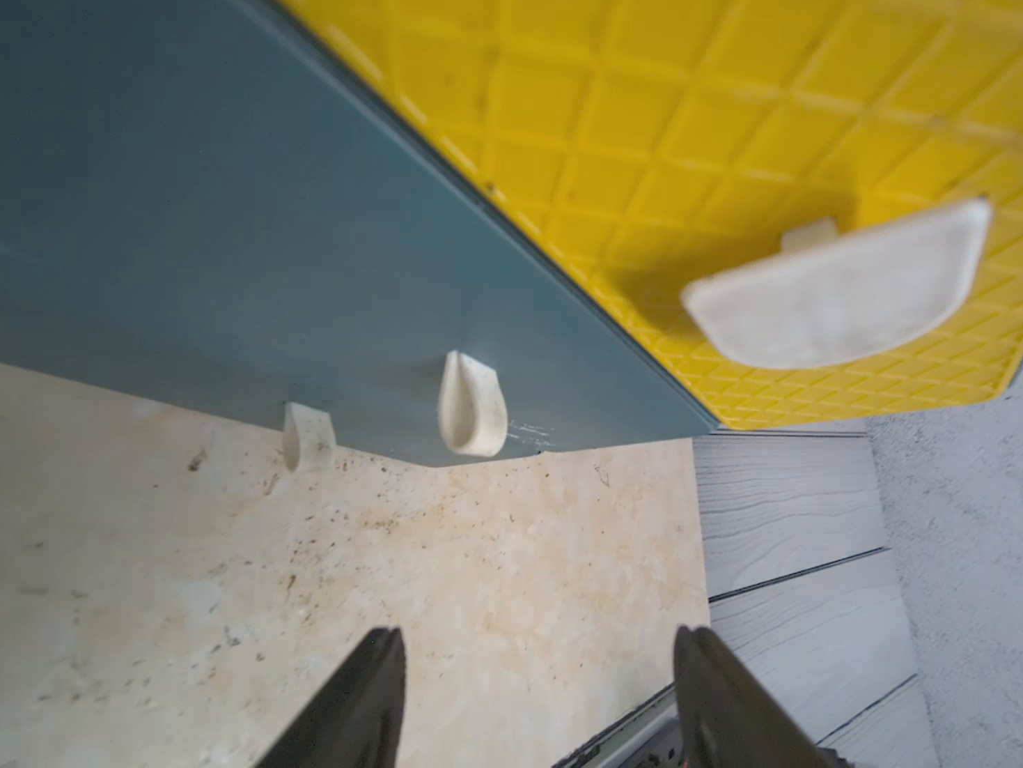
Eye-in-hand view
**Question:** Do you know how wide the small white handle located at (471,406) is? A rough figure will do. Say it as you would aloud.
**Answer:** sixteen millimetres

